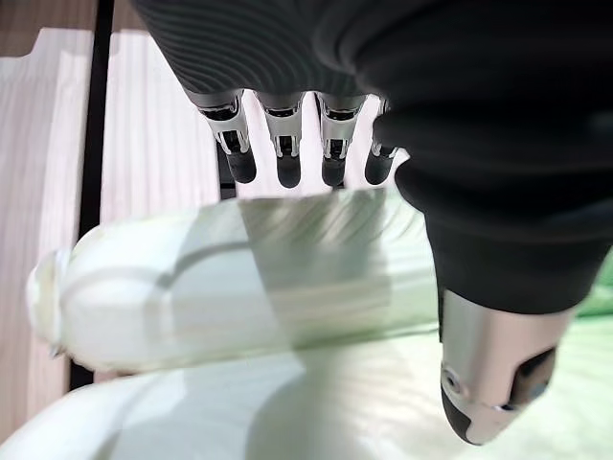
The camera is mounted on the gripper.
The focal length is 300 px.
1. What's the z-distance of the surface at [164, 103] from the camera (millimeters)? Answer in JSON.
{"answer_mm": 190}
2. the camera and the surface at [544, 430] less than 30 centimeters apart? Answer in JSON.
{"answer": true}
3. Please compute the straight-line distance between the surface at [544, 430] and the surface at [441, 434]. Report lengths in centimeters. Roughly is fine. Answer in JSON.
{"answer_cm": 6}
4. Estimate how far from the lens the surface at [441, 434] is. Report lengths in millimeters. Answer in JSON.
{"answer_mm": 96}
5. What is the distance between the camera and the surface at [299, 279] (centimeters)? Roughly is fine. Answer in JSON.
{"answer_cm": 10}
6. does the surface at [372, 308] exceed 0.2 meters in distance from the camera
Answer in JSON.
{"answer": false}
